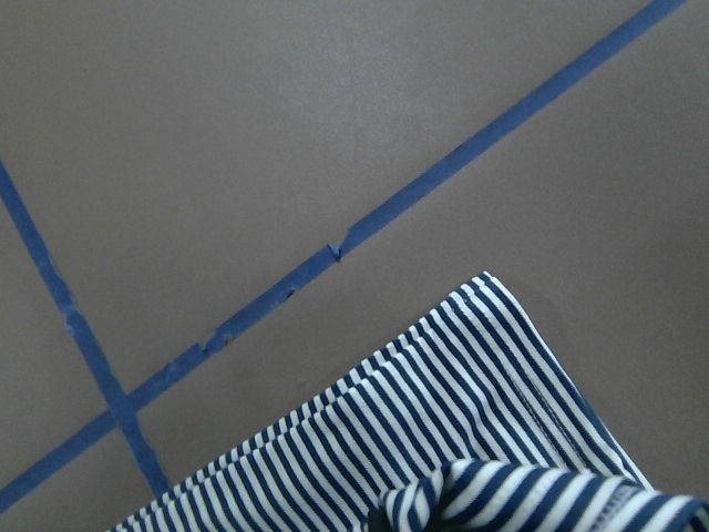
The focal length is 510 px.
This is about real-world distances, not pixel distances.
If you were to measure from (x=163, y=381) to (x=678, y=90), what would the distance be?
0.911 ft

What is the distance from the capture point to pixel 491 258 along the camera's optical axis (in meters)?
0.23

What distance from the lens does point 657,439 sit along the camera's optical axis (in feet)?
0.66

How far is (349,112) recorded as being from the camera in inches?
10.42

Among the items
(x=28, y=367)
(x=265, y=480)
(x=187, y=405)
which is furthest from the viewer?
(x=28, y=367)

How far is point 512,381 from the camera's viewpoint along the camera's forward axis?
0.21 meters

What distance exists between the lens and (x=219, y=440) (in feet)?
0.77

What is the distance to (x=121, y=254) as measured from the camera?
0.878 ft

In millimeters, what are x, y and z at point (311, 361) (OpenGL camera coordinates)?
(-20, -45, -235)

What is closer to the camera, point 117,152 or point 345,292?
point 345,292

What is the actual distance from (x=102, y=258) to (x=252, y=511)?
0.15 metres

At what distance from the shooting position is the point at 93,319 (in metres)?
0.26

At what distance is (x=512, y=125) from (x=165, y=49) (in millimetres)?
201

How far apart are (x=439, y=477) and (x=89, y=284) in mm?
198

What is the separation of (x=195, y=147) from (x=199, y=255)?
61 mm

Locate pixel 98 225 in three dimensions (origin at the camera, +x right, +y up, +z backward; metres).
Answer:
(-0.138, 0.021, -0.275)

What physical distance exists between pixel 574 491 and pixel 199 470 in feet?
0.51

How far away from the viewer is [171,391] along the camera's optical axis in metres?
0.24

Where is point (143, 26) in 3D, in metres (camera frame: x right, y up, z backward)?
(-0.127, 0.142, -0.305)

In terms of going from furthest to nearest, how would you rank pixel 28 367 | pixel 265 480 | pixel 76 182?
pixel 76 182, pixel 28 367, pixel 265 480

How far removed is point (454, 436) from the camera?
211 millimetres

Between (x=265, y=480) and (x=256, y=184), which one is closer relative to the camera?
(x=265, y=480)

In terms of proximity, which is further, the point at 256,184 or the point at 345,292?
the point at 256,184
